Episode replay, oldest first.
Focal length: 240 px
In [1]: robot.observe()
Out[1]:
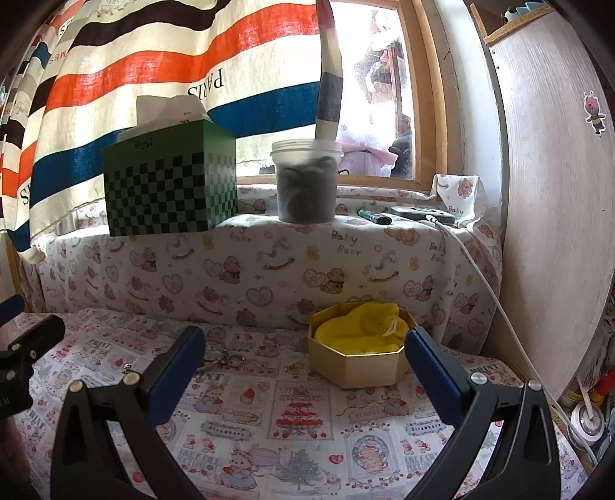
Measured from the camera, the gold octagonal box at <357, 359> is 0.191 m away.
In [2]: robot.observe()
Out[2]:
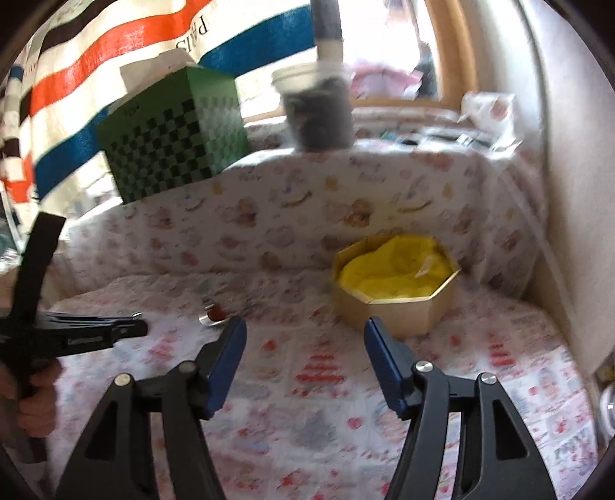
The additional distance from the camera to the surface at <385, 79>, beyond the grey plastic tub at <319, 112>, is 0.096 m.
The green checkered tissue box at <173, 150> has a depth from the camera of 0.209 m.
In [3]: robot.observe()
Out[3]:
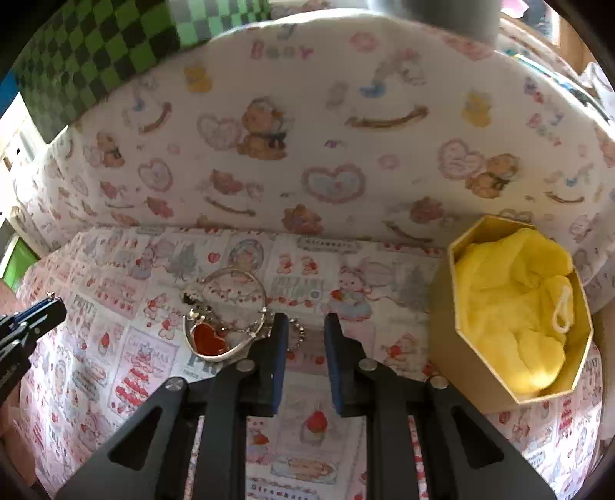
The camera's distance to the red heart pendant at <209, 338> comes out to 0.128 m.
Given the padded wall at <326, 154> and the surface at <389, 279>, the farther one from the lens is the surface at <389, 279>.
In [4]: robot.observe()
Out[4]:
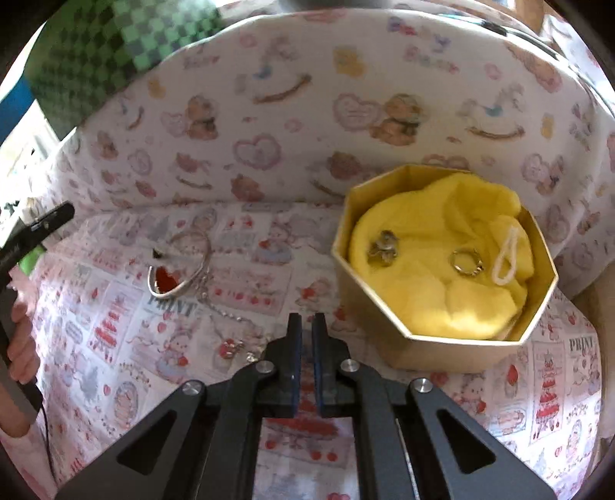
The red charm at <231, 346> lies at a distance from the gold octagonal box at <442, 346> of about 0.110 m.
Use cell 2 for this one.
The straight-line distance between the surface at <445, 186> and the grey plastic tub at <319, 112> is 0.156 m.
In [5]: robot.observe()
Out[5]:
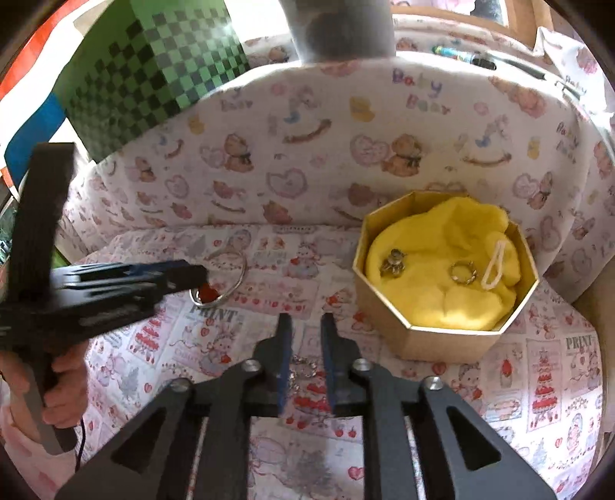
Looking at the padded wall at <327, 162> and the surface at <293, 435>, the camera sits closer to the surface at <293, 435>.
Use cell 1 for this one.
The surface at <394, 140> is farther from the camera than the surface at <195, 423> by 0.281 m.
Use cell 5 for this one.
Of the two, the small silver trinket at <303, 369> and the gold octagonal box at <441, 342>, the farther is the small silver trinket.
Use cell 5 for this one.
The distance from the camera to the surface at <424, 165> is 0.145 m.
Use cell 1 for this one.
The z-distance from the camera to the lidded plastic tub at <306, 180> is 0.273 m.
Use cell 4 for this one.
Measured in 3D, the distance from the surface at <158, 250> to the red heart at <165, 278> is 0.043 m.
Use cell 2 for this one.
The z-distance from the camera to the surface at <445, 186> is 0.213 m.
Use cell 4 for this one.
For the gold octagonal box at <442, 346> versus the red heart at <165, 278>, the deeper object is the red heart.
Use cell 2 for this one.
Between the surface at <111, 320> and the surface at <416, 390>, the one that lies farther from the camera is the surface at <111, 320>.
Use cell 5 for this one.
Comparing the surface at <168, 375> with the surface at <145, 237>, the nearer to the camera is the surface at <168, 375>.
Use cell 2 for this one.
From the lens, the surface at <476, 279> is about 0.243 m away.
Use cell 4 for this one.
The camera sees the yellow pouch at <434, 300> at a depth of 0.094 m.
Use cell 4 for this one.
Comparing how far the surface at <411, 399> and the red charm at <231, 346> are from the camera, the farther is the red charm at <231, 346>.
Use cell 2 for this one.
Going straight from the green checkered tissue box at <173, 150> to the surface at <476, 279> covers 0.391 m.
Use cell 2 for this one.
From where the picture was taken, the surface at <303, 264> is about 0.301 m away.
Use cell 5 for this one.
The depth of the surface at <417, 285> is 0.139 m.
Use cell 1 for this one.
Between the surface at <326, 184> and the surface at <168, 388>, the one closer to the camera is the surface at <168, 388>.
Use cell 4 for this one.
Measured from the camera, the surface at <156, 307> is 0.150 m away.
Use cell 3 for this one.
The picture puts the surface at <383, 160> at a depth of 0.110 m.
